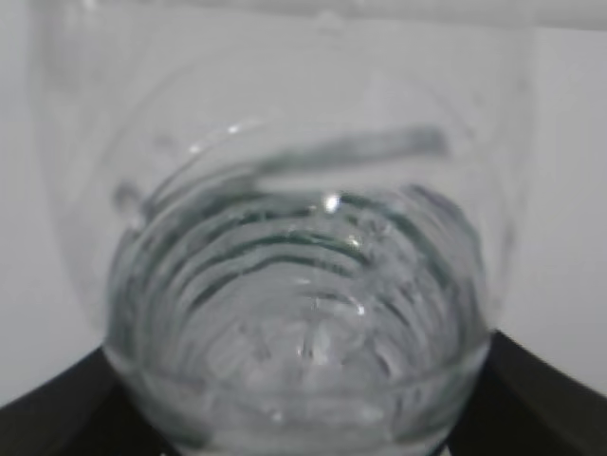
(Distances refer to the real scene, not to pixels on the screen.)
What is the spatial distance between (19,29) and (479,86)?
36.5cm

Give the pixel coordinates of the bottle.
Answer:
[303,238]

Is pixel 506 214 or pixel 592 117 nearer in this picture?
pixel 506 214

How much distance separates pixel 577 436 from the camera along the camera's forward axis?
0.061 metres

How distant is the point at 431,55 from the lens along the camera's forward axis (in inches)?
13.05

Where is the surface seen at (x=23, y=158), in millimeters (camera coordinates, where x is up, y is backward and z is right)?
(28, -252, -151)

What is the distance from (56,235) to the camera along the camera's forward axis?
0.208 meters

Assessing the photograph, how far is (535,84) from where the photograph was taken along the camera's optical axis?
293 mm

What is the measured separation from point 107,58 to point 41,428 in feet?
1.109

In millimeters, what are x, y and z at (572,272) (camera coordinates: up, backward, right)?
(-24, -181, 103)

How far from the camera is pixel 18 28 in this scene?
38.9 cm

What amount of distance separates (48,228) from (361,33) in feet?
0.878

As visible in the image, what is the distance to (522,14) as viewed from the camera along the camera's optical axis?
380 millimetres

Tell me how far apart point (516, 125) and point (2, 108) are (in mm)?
307

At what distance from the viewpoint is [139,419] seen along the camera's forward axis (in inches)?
3.49

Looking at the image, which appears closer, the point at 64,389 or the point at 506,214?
the point at 64,389

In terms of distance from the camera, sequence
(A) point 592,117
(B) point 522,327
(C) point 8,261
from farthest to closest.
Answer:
(A) point 592,117 > (C) point 8,261 > (B) point 522,327

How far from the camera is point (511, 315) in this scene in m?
0.168
